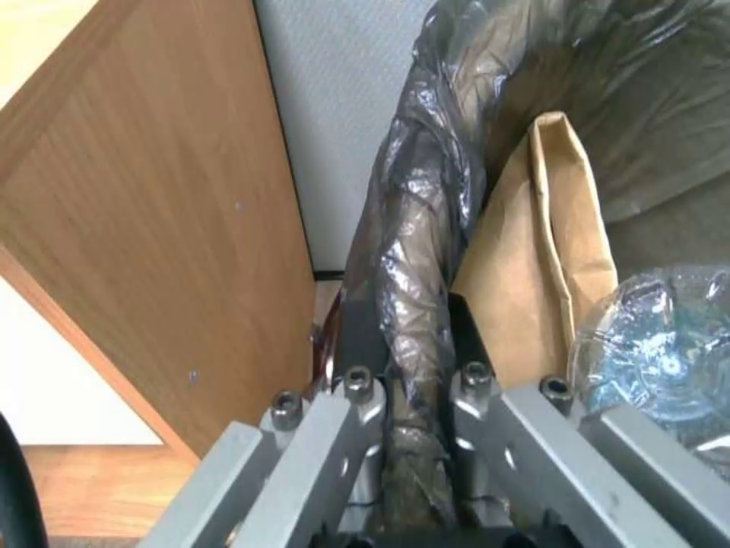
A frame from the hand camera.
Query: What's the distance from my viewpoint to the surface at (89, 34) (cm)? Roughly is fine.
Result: roughly 21 centimeters
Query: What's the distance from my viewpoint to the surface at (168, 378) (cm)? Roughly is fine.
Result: roughly 26 centimeters
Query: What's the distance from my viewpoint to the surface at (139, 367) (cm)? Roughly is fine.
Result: roughly 24 centimeters
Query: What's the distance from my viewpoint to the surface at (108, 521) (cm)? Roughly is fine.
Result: roughly 50 centimeters
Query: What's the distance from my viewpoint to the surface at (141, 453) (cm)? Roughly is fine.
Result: roughly 54 centimeters
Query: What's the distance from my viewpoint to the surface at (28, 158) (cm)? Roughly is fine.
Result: roughly 17 centimeters
